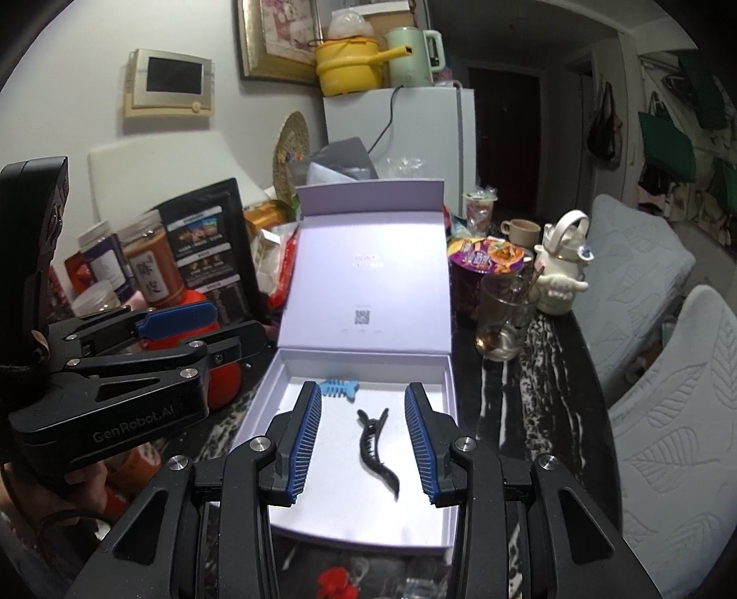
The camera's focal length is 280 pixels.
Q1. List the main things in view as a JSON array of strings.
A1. ["open box", "black hair clip", "small blue clip", "gripper jaws", "second gripper", "marbled table", "jars", "black packet", "instant noodle tub", "drinking glass", "mug", "white pitcher", "fridge", "yellow pot", "green kettle", "wall intercom", "framed picture", "covered chairs", "hanging bags"]

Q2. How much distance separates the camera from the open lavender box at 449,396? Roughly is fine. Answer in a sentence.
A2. The open lavender box at 449,396 has a depth from the camera of 30 centimeters.

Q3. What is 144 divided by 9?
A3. 144 divided by 9 is 16.

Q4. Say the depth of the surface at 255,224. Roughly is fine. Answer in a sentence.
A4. The depth of the surface at 255,224 is 53 centimeters.

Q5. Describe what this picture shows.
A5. A black robotic gripper reaches over an open pale purple box holding a blue clip and a black clip, on a cluttered dark marbled table in a home with a white fridge and covered chairs behind.

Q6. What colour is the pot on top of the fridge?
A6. Bright yellow

